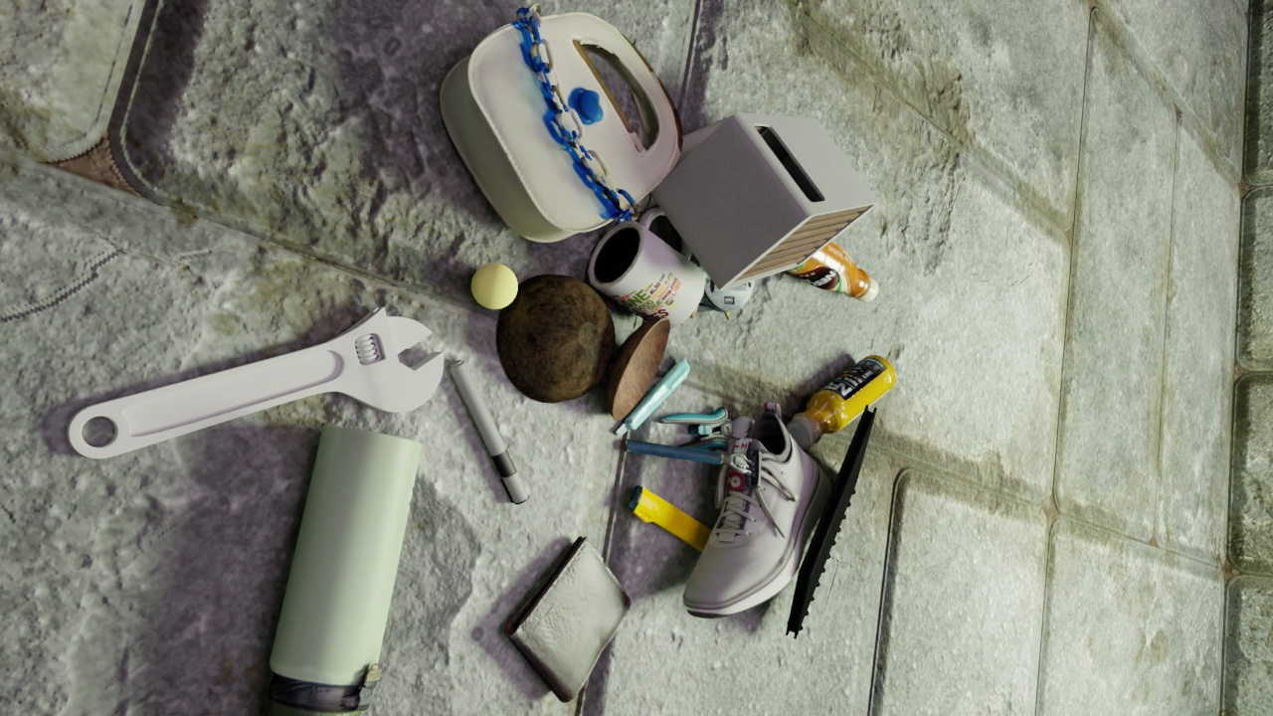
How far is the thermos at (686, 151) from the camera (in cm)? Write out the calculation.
Edges: (710, 124), (633, 220)
Physical span across the line of sight ≈ 12.7 cm
Span in the image = √((710 - 633)² + (220 - 124)²) = 123 px
Focal length ≈ 910 px
Depth = focal length × physical span / span in the image = 910 × 12.7 / 123 = 94.0 cm
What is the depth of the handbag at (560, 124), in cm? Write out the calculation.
Edges: (487, 36), (634, 214)
Physical span across the line of sight ≈ 20.3 cm
Span in the image = √((634 - 487)² + (214 - 36)²) = 231 px
Depth = focal length × physical span / span in the image = 910 × 20.3 / 231 = 80.0 cm
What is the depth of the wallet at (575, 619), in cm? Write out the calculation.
Edges: (611, 571), (533, 669)
Physical span across the line of sight ≈ 11.7 cm
Span in the image = √((611 - 533)² + (669 - 571)²) = 125 px
Depth = focal length × physical span / span in the image = 910 × 11.7 / 125 = 85.2 cm
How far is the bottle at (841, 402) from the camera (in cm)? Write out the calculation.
Edges: (793, 437), (890, 362)
Physical span across the line of sight ≈ 15.1 cm
Span in the image = √((890 - 793)² + (437 - 362)²) = 123 px
Depth = focal length × physical span / span in the image = 910 × 15.1 / 123 = 111.7 cm
